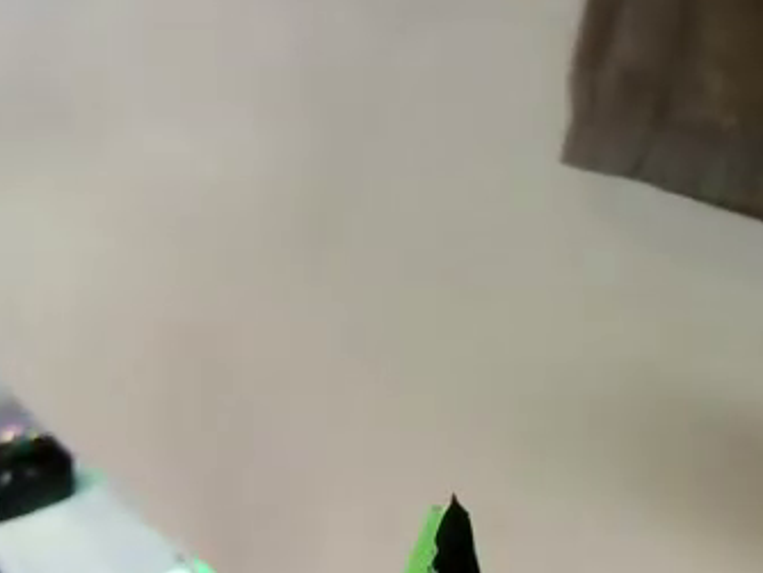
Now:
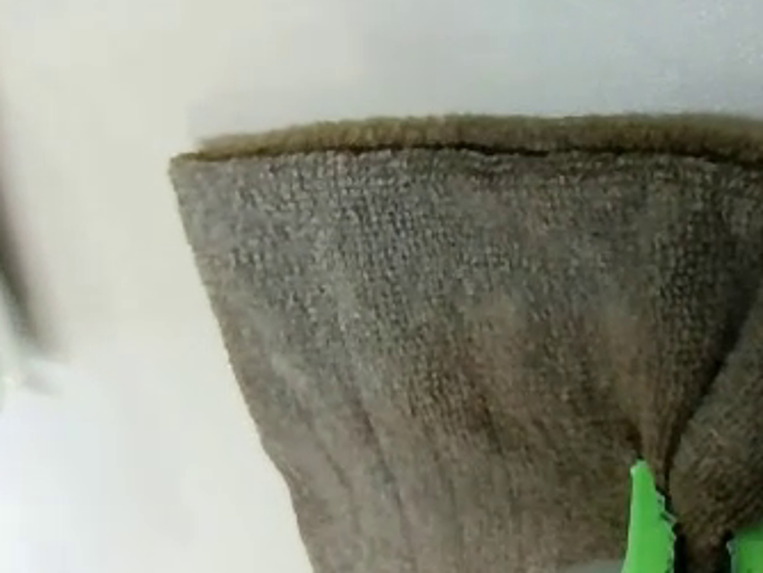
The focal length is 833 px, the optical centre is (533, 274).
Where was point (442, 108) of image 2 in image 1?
out of view
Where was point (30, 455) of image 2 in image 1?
out of view
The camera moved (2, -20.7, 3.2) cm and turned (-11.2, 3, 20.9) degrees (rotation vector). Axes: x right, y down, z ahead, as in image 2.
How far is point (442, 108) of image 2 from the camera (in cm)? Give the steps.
In image 1: out of view, so can't triangulate
Depth by eye: about 14.3 cm
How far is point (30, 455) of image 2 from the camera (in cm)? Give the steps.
In image 1: out of view, so can't triangulate
Depth by eye: about 25.8 cm
